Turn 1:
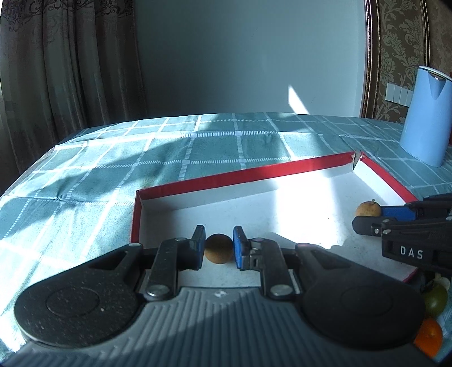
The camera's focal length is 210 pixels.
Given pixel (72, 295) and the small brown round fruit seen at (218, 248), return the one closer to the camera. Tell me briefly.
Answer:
Going with pixel (72, 295).
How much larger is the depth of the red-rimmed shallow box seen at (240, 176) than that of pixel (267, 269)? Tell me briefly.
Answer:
About 17.3 cm further away.
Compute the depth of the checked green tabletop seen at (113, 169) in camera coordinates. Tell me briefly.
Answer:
Maybe 33.2 cm.
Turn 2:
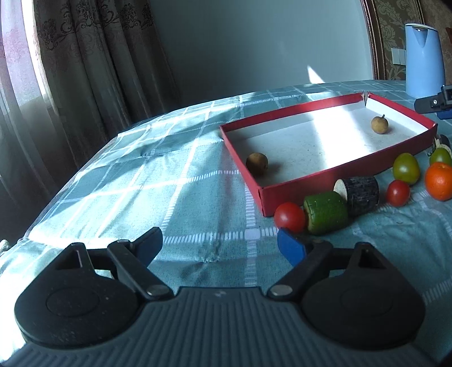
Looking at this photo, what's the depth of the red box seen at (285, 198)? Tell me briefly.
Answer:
The depth is 17.7 cm.
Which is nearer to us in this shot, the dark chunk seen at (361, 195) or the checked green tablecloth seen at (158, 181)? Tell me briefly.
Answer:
The dark chunk is nearer.
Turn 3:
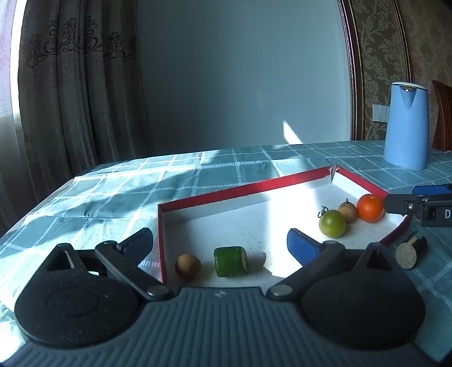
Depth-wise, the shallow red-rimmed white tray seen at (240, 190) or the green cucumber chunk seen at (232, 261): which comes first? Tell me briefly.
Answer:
The green cucumber chunk sits closer.
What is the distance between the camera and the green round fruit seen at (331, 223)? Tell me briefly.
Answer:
The depth is 22.4 cm.
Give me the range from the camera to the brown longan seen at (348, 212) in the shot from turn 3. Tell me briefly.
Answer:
It's about 24.6 cm away.
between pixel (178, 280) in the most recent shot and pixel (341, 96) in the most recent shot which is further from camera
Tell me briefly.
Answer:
Pixel (341, 96) in the most recent shot is more distant.
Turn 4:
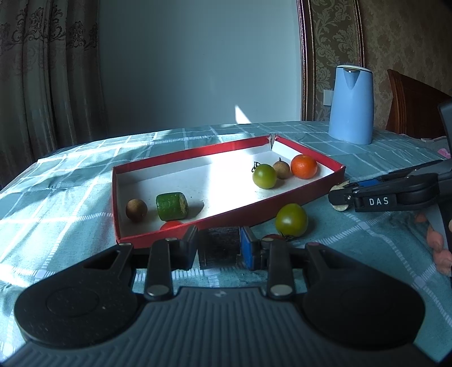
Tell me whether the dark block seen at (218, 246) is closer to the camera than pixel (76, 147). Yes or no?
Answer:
yes
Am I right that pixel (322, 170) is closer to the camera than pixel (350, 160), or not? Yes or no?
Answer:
yes
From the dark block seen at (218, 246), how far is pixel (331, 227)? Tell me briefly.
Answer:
It's about 14.4 cm.
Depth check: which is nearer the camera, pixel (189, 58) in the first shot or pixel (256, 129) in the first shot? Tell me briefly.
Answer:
That's pixel (256, 129) in the first shot.
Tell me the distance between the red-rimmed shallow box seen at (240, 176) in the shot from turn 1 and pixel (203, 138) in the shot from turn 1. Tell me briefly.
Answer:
I'd say 19.8 cm.
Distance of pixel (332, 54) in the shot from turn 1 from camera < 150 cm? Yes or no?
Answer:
yes
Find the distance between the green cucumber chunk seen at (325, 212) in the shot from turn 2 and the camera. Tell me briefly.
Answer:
Looks like 14.5 cm.
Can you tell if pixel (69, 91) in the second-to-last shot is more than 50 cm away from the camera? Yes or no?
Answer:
yes
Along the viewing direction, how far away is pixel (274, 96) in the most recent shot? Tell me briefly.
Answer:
I'd say 111.8 cm.
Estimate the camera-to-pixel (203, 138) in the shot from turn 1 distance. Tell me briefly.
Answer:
Depth: 41.9 cm.
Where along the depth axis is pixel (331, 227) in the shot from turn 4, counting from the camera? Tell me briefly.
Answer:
That's 21.2 cm.
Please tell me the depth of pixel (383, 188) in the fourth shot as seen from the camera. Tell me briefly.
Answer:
Looks like 14.2 cm.
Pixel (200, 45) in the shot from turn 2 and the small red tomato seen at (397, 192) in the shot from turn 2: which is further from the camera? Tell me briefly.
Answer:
I'd go with pixel (200, 45) in the shot from turn 2.
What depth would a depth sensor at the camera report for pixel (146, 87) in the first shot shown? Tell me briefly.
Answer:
Its depth is about 114.7 cm.
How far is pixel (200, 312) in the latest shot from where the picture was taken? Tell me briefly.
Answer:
Estimated at 5.1 cm.
